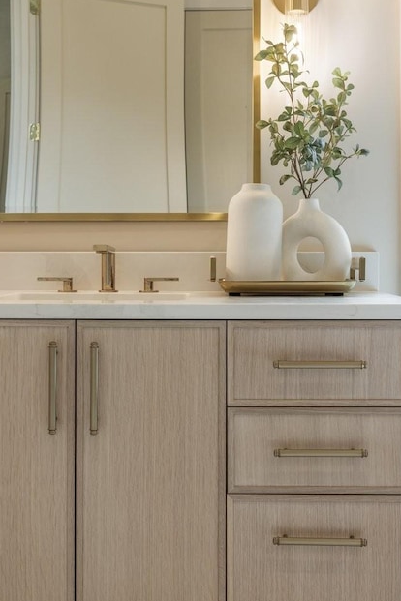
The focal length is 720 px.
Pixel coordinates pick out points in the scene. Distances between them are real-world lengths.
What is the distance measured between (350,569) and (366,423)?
0.97 ft

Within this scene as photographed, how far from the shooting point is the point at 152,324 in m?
1.47

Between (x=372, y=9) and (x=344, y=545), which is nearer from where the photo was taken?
(x=344, y=545)

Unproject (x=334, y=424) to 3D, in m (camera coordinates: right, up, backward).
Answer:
(0.27, -0.25, -1.47)

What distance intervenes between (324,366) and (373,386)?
0.11 m

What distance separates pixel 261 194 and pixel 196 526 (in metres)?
0.79

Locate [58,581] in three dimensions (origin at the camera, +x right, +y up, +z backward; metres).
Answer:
(-0.29, -0.57, -1.50)

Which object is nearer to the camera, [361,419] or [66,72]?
[361,419]

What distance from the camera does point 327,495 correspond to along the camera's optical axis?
1.47 metres

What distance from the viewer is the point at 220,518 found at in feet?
4.86

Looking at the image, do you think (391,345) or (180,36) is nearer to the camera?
(391,345)

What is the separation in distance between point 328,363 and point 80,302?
1.74ft

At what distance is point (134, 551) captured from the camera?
1491 millimetres

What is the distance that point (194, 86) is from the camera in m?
1.94

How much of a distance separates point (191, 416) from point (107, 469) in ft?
0.66

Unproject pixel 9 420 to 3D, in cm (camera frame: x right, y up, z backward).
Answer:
(-39, -24, -149)

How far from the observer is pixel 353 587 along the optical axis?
148cm

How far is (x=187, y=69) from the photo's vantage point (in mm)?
1942

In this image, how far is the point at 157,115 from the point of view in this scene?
1.95m

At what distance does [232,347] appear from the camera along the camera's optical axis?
4.81 feet

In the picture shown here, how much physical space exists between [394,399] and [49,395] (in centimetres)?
70
